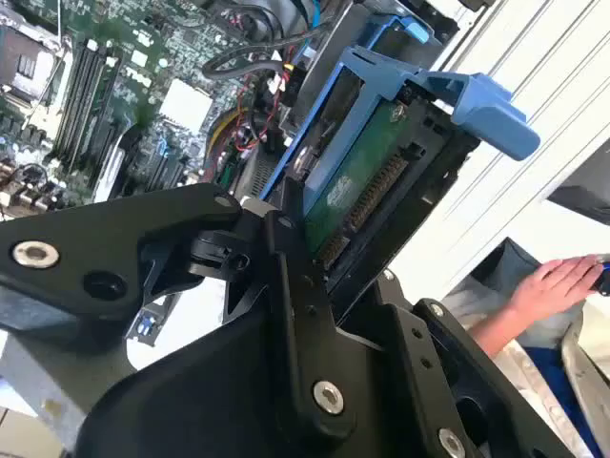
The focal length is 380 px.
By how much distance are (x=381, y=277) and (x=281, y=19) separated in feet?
1.116

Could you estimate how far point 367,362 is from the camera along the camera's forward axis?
0.085 m

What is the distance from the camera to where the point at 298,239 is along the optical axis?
0.353ft

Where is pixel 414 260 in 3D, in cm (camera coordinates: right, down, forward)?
(15.9, 4.8, 54.4)

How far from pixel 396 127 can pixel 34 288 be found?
91 millimetres

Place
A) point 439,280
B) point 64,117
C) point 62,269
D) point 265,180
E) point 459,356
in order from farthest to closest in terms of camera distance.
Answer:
point 439,280
point 64,117
point 265,180
point 459,356
point 62,269

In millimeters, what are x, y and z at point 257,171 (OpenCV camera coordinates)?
(-42, -52, 349)

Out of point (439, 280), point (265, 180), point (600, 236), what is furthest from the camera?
point (600, 236)

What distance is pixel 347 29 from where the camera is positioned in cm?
25.4

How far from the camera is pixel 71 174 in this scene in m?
0.435

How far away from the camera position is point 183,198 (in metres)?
0.102

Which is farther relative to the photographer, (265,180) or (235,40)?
(235,40)

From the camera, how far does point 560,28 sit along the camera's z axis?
15.16 inches

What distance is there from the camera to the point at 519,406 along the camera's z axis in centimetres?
9.1

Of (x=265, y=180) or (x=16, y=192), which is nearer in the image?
(x=265, y=180)

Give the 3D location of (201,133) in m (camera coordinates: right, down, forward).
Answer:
(-0.114, -0.105, 0.421)

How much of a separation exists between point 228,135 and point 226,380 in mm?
329

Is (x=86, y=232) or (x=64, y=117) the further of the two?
(x=64, y=117)

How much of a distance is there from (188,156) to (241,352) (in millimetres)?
398

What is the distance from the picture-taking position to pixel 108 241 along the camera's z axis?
0.247 feet

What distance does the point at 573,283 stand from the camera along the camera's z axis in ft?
2.228

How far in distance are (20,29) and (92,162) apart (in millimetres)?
140

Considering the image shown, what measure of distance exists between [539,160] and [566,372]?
0.724m
